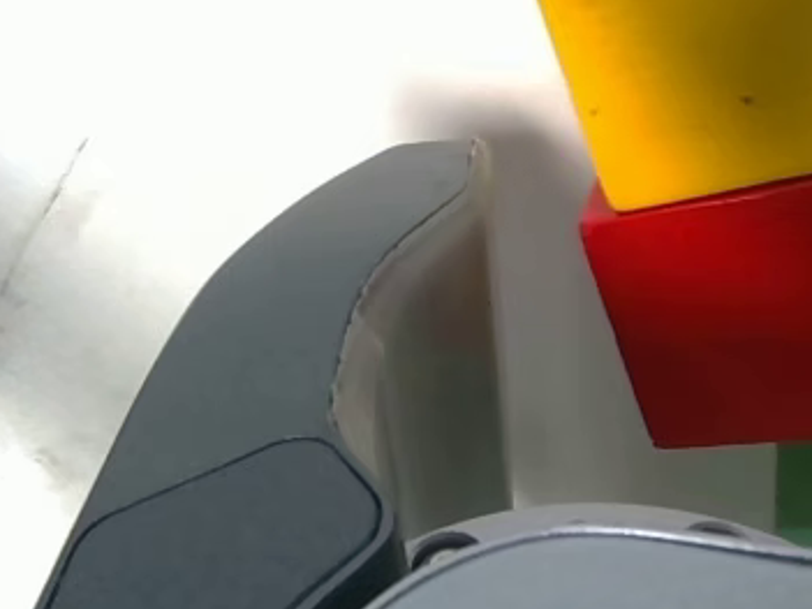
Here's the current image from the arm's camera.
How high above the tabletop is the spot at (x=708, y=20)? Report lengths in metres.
about 0.039 meters
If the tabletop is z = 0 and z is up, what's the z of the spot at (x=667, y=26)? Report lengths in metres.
about 0.038 meters
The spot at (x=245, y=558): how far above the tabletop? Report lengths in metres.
about 0.102 meters
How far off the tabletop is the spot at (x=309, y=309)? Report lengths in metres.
about 0.075 meters
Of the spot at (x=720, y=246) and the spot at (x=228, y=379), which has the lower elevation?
the spot at (x=720, y=246)
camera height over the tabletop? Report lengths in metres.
about 0.141 meters
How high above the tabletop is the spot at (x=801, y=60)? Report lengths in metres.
about 0.039 meters
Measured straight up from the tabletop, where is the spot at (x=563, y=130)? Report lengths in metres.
about 0.000 meters
